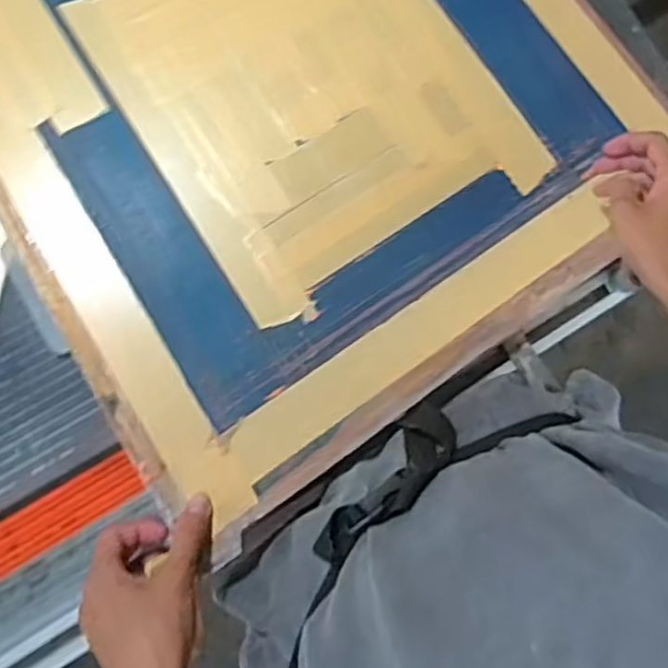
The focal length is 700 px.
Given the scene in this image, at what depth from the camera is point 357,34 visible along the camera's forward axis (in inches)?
24.76

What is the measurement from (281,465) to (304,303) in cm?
13.0

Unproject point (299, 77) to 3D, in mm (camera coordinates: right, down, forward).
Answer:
(-32, -240, 624)

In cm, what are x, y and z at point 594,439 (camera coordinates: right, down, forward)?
(15.5, 5.8, 43.1)

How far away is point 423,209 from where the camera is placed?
62.0cm

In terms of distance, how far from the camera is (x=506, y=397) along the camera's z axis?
1.885ft

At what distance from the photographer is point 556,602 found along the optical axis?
0.345 metres

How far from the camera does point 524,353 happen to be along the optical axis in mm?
657

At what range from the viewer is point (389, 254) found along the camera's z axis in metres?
0.619

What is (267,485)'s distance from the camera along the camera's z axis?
0.598m

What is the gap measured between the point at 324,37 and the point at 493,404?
0.364 metres

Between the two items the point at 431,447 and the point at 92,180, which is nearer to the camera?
the point at 431,447

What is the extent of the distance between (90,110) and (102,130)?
0.022 m

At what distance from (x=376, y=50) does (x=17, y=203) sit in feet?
1.141

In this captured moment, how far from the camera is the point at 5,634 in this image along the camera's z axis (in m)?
0.637

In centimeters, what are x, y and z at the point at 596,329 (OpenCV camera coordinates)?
(52.8, -1.8, 141.4)

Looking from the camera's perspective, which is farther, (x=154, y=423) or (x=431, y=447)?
(x=154, y=423)

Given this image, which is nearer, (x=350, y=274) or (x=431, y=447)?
(x=431, y=447)

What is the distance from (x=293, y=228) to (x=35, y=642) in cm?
39.2

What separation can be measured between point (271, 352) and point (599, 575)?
0.331 m

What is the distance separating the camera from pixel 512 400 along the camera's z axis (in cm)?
56.7
